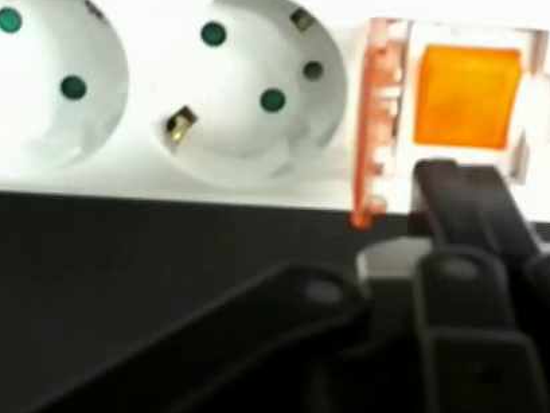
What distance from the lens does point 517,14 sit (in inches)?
7.41

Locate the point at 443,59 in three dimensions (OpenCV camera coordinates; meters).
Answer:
(0.033, -0.029, 0.194)

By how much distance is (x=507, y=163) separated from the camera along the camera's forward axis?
20.5cm

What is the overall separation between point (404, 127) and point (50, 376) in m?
0.116

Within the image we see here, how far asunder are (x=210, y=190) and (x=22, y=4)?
0.175 feet

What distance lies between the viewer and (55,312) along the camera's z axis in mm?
250

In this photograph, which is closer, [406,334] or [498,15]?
[406,334]

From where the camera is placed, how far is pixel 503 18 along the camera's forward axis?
7.41 inches

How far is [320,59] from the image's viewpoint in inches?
8.15

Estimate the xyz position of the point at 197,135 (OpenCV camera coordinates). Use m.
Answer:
(-0.017, -0.015, 0.210)

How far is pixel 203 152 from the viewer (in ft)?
0.679

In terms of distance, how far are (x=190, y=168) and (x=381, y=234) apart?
0.065 meters

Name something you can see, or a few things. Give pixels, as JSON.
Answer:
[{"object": "clear orange cover", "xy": [375, 121]}]

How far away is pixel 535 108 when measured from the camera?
19.9cm

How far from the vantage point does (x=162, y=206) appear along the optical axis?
0.241m

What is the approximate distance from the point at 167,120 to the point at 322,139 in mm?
33
